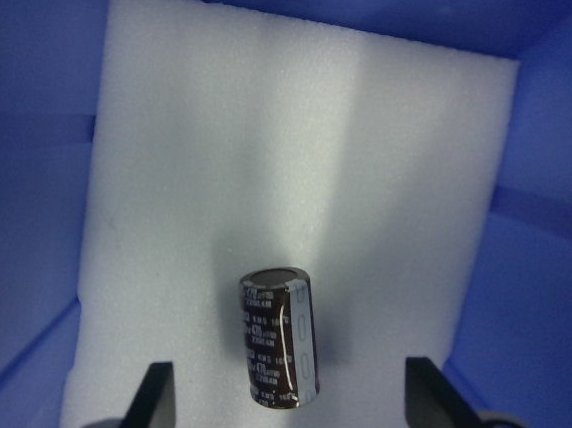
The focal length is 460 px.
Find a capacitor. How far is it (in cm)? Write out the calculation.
Location: (274, 295)
Endpoints: (245, 341), (314, 335)
Apparent span = sqrt((314 - 245)^2 + (341 - 335)^2) = 69 px
True span: about 3.1 cm
Distance = focal length * true span / apparent span = 460 * 3.1 / 69 = 20.7 cm
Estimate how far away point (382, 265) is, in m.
0.221
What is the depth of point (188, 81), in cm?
20.8
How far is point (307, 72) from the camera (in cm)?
20.4
